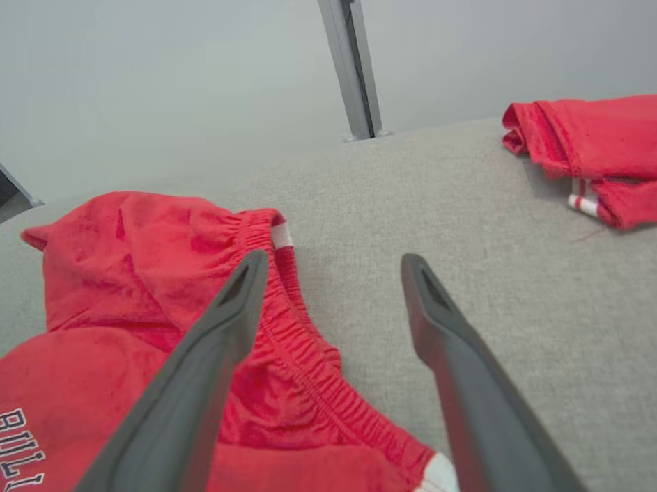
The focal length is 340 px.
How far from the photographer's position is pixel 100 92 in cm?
72.5

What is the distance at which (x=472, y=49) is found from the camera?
1.794ft

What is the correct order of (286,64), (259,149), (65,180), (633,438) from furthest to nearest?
(65,180) > (259,149) > (286,64) > (633,438)

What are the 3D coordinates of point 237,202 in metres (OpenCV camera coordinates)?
(-0.090, -0.043, 0.337)

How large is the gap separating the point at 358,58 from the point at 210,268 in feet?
1.809

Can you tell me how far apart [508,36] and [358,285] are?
1.792 ft

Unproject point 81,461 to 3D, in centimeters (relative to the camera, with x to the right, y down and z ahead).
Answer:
(-11.9, 10.4, 16.2)

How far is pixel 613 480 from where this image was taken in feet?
0.388

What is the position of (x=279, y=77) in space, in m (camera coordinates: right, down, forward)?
(-0.094, -0.318, 0.635)

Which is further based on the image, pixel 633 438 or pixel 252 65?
pixel 252 65

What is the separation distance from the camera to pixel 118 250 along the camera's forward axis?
24.0 cm

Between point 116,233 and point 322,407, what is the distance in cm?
19.9

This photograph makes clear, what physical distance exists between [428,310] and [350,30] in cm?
62.7

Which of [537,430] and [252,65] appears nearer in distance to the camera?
[537,430]

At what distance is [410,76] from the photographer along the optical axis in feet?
1.952

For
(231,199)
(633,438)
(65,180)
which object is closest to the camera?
(633,438)

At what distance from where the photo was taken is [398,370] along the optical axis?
0.169 m

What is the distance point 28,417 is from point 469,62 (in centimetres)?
68.4

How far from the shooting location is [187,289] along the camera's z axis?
0.636 feet

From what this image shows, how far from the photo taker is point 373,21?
549mm

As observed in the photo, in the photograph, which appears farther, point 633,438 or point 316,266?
point 316,266

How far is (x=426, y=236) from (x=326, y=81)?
1.642 ft

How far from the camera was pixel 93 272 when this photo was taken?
0.225 meters
